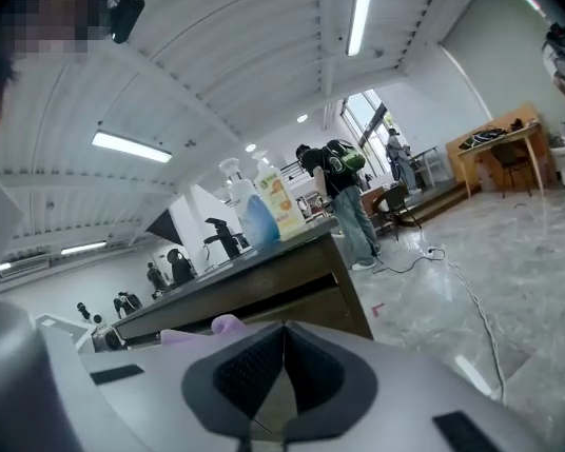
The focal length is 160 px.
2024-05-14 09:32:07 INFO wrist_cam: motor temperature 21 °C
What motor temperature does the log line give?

The log line gives a motor temperature of 21 °C.

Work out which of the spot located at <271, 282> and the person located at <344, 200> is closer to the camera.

Of the spot located at <271, 282> and the person located at <344, 200>, nearest the camera position is the spot located at <271, 282>.

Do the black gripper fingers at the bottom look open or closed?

Closed or nearly closed

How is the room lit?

It is brightly lit by ceiling lights, with daylight also coming through a window.

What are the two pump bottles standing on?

A dark counter or table

